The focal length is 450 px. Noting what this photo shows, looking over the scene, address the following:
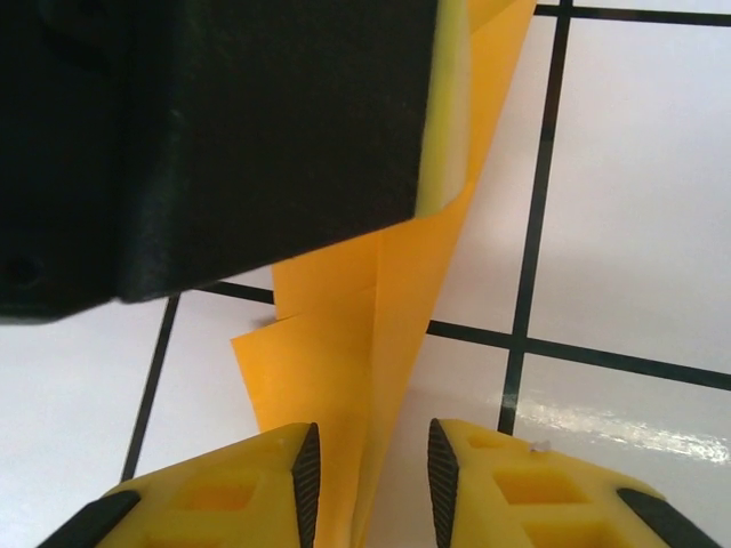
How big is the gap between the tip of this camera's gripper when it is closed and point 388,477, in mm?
31

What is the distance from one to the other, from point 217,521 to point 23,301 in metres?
0.035

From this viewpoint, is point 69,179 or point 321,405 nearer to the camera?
point 69,179

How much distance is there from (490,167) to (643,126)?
0.142 feet

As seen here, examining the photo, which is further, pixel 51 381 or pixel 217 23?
pixel 51 381

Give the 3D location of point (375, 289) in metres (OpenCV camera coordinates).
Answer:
(0.003, 0.003, 0.123)

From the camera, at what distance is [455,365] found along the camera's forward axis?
0.394 feet

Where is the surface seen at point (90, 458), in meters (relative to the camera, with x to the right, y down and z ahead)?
(-0.080, 0.052, 0.130)

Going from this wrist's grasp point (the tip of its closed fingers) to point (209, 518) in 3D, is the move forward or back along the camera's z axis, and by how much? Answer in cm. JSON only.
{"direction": "back", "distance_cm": 3.6}

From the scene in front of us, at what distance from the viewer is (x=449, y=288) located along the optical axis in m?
0.124

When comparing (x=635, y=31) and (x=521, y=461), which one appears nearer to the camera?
(x=521, y=461)

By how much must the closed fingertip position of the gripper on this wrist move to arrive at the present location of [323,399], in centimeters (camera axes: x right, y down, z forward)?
(-1.3, -0.2, 2.7)

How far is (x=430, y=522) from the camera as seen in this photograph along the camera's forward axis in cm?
11.4

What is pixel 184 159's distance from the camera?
42 mm

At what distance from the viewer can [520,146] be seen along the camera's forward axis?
0.128 metres

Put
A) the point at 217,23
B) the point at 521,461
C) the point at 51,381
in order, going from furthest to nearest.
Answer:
1. the point at 51,381
2. the point at 521,461
3. the point at 217,23

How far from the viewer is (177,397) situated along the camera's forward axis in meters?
0.130

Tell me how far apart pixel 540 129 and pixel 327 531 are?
12.4 cm

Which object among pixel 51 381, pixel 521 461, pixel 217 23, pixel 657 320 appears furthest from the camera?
pixel 51 381

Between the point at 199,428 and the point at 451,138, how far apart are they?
107mm

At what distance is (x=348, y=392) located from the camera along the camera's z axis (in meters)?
0.119

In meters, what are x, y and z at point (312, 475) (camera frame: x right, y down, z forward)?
(-0.010, 0.038, 0.086)

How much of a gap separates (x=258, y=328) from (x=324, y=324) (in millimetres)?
21

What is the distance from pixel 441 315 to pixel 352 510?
5.6cm

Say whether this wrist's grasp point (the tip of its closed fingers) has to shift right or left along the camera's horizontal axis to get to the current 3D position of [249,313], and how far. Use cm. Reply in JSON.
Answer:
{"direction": "left", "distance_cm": 3.6}

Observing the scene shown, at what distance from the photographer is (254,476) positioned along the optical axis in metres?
0.069

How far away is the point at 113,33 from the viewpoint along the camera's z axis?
0.043 meters
